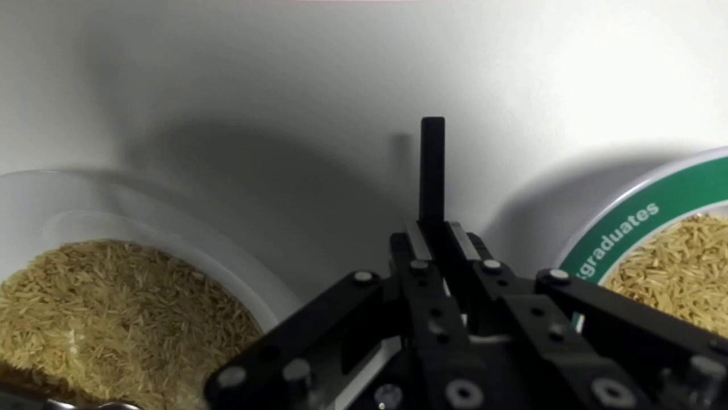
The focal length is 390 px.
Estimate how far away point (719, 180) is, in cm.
14.3
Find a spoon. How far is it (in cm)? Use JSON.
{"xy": [432, 171], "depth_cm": 16.6}
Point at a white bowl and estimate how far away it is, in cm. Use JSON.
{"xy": [187, 239], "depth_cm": 19.2}
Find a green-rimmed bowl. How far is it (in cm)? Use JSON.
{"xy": [623, 230], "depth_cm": 14.6}
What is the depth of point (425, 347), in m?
0.082
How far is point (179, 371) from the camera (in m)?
0.215
